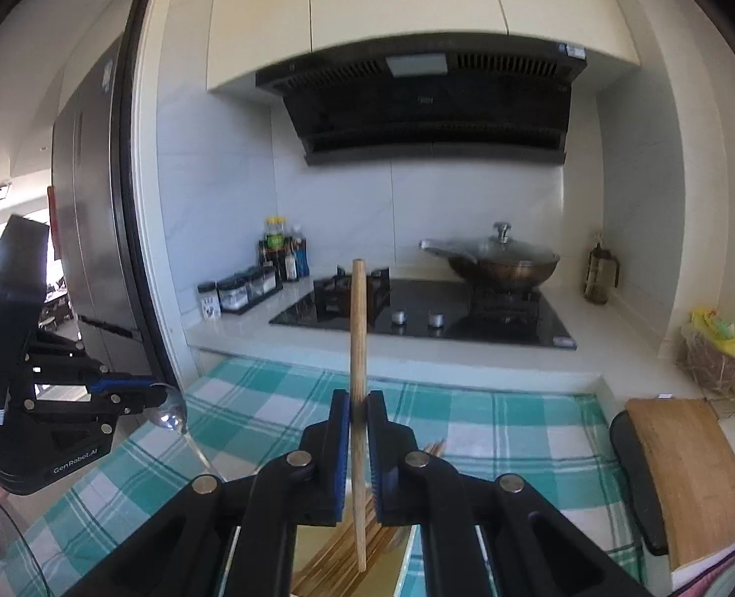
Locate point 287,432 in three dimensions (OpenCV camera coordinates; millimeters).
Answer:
(-136, 228, 473)

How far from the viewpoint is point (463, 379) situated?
55.2 centimetres

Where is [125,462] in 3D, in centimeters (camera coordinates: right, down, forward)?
(-42.7, 28.3, 35.3)

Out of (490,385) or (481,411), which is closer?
(481,411)

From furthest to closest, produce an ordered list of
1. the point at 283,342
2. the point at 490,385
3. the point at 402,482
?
the point at 283,342 > the point at 490,385 > the point at 402,482

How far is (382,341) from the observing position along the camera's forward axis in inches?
25.82

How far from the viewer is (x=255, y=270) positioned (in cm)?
95.6

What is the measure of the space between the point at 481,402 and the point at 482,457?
0.131 m

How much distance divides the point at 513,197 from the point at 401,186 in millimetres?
397

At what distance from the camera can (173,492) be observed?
1.054 feet

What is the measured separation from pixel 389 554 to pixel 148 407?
218 millimetres

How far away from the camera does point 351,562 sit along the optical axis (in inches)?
7.88

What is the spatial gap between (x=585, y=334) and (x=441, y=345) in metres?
0.383

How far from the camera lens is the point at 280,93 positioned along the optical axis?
0.769 m

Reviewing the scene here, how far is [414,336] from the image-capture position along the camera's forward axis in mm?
664

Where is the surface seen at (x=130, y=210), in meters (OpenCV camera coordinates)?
(-0.609, -0.242, 0.596)

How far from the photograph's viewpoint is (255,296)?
0.937m

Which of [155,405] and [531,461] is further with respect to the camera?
[531,461]

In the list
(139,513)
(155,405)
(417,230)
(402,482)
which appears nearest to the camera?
(402,482)

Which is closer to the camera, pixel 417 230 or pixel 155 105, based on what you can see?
pixel 155 105

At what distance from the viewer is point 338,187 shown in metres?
1.102

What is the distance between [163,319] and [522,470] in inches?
34.42

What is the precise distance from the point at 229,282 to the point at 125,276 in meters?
0.343
